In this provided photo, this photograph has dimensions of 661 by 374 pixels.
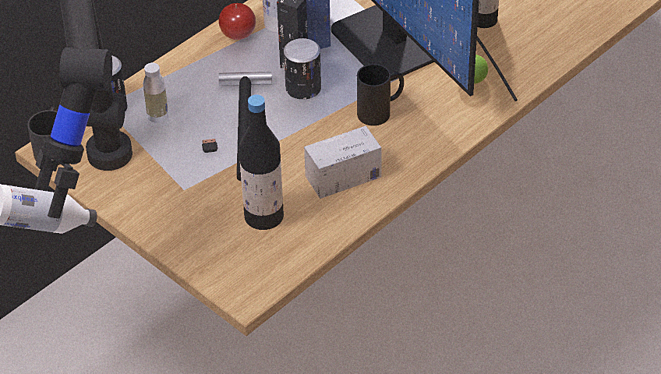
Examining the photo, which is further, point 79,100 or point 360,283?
point 360,283

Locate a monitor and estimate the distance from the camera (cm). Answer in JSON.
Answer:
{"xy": [415, 37], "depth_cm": 338.4}

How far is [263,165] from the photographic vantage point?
3.017 metres

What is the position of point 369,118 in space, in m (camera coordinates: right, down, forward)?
(0.079, -0.138, 3.324)

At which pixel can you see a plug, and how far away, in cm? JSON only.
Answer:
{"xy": [210, 146], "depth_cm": 329.1}

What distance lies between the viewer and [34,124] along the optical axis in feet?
10.713

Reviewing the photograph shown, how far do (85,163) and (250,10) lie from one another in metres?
0.510

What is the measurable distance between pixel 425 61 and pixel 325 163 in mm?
432

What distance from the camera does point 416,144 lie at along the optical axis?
3297mm

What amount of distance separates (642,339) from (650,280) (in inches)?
7.45

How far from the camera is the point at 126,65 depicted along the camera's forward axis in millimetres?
3880

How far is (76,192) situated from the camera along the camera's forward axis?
3.218 m

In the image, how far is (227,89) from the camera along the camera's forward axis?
11.218ft

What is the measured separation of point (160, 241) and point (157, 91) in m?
0.342

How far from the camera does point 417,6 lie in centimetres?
332.1

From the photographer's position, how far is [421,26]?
3340 mm

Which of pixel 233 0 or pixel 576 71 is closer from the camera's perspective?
pixel 576 71

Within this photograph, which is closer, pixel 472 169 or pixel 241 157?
pixel 241 157

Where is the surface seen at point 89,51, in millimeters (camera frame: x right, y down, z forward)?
(-402, -225, 2741)
